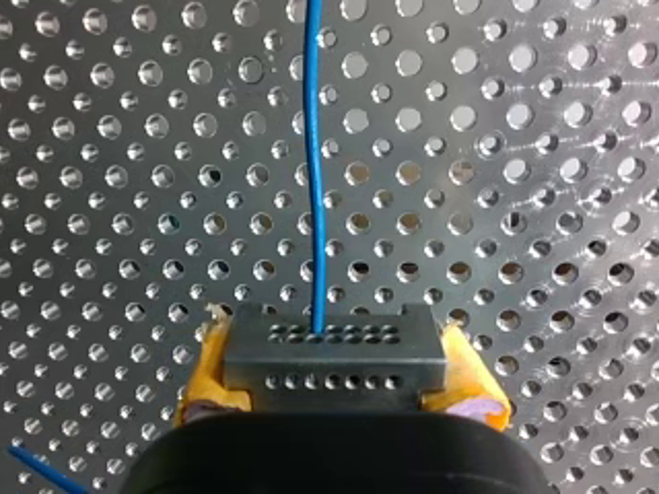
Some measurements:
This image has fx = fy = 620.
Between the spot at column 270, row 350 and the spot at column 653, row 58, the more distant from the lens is the spot at column 653, row 58.
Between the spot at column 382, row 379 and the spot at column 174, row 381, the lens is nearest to the spot at column 382, row 379.
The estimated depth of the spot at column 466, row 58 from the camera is 23 centimetres.
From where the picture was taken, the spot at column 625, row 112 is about 23 centimetres away.
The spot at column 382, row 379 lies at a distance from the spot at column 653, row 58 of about 17 centimetres.
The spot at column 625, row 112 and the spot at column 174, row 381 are 22 centimetres apart.
